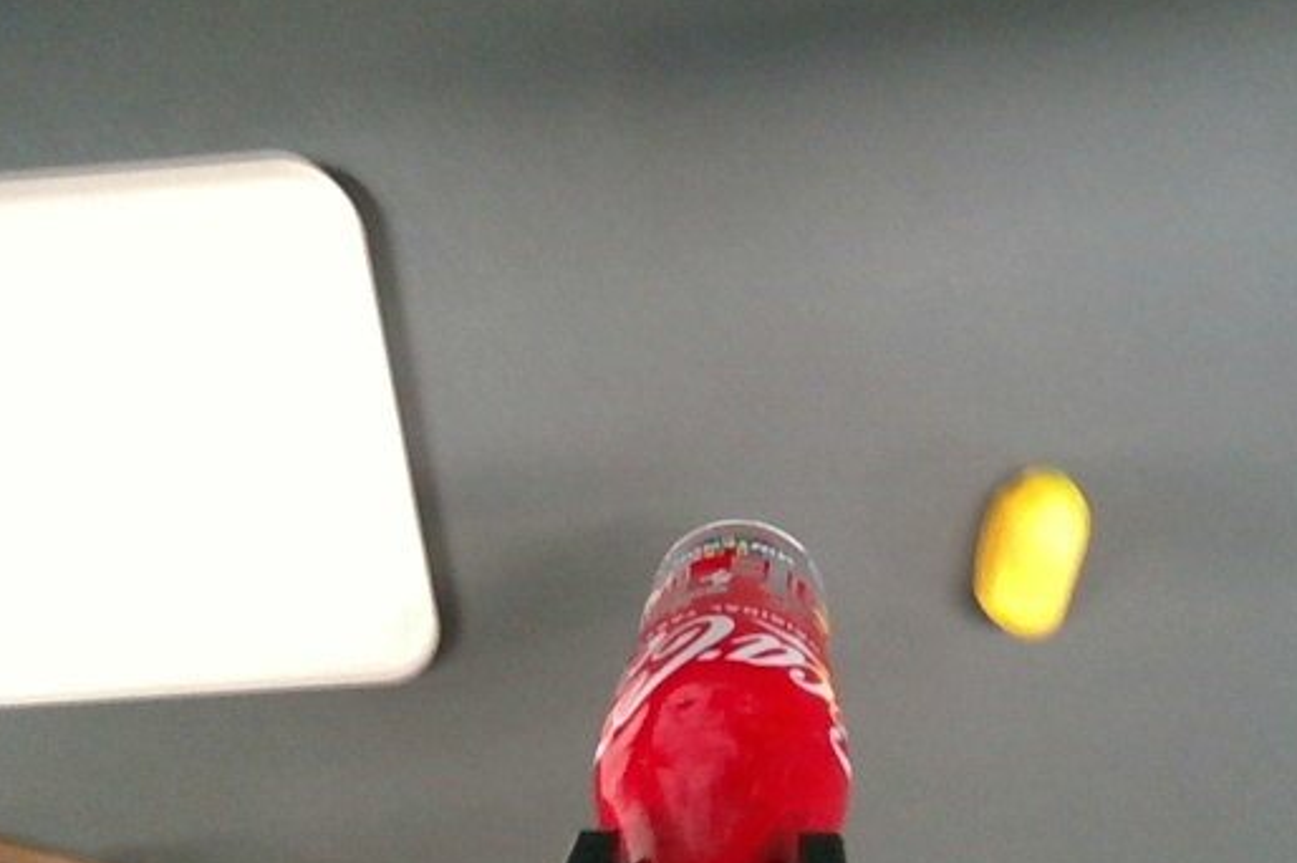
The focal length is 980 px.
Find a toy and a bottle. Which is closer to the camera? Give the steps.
Toy: pixel (1033, 553), depth ≈ 47.0 cm
Bottle: pixel (720, 806), depth ≈ 15.6 cm
Comparison: 15.6 < 47.0
Closer: bottle
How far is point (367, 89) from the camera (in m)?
0.443
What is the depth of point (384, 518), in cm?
50.5
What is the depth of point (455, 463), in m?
0.499
